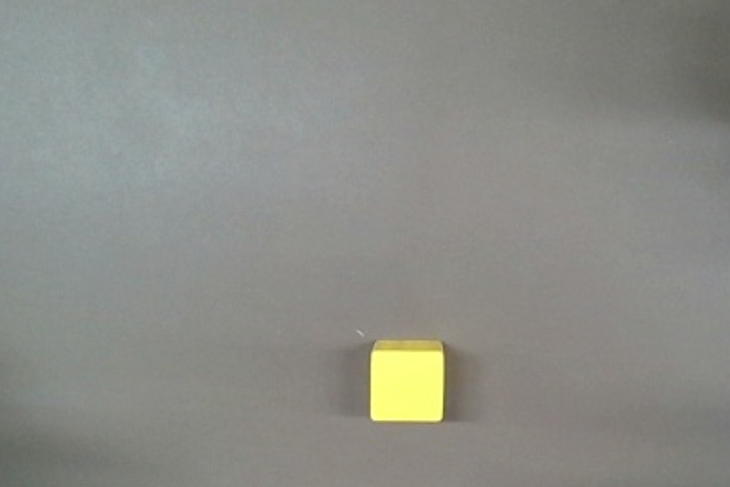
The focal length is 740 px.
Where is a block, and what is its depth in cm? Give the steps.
Position in the image: (407, 381)
Endpoints: (407, 341), (407, 421)
Size in the image = 421 - 341 = 80 px
Real size ~ 5.6 cm
Distance from the camera = focal length * real size / size in the image = 740 * 5.6 / 80 = 51.8 cm
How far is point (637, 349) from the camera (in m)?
0.548
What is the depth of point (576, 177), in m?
0.531
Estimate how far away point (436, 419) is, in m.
0.506
